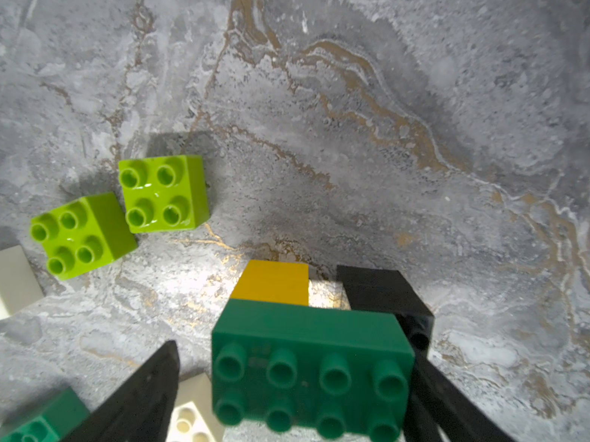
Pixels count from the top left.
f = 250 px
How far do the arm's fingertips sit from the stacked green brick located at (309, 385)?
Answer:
~1.0 in.
